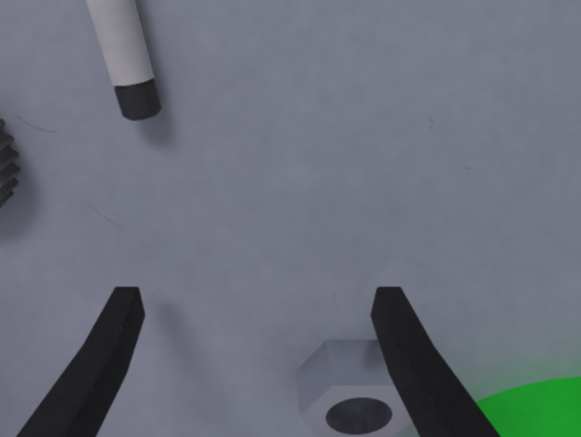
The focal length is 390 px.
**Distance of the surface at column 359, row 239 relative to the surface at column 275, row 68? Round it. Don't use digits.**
Six centimetres

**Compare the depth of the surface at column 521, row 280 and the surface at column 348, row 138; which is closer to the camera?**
The surface at column 348, row 138

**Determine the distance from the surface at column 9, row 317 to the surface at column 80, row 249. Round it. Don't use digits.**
Five centimetres

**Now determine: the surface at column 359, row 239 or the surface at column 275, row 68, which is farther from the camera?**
The surface at column 359, row 239

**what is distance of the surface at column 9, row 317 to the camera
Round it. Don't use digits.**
Fourteen centimetres

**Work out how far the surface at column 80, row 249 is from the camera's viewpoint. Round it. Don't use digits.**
Thirteen centimetres

